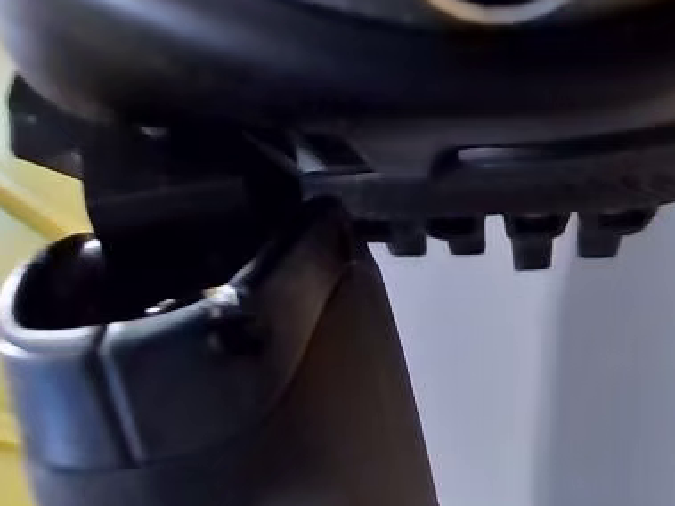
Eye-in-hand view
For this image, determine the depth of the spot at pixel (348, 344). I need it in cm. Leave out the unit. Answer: 7.5
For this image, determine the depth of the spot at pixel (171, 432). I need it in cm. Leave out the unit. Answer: 6.1
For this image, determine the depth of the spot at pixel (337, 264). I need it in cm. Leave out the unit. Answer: 7.9
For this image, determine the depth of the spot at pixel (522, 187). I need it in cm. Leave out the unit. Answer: 7.7
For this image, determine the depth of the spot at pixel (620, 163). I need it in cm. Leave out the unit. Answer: 6.6
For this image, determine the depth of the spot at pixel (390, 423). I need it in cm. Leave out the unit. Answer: 8.1
